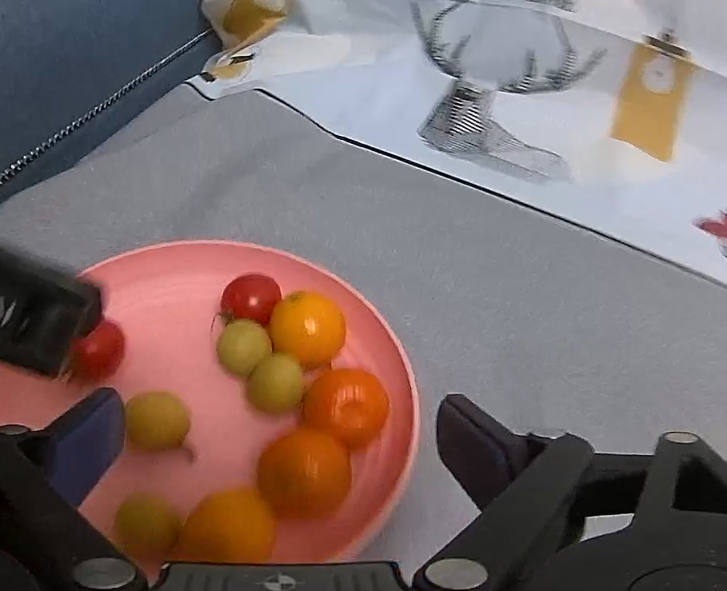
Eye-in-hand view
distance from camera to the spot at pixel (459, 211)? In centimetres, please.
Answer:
Close to 40.8 cm.
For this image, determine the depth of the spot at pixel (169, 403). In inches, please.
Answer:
The spot at pixel (169, 403) sits about 9.9 in away.
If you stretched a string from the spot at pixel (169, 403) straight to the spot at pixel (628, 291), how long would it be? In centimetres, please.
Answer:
Approximately 28.8 cm.
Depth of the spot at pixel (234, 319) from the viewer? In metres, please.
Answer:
Approximately 0.301 m.
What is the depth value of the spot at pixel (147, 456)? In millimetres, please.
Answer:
Somewhere near 254 mm.
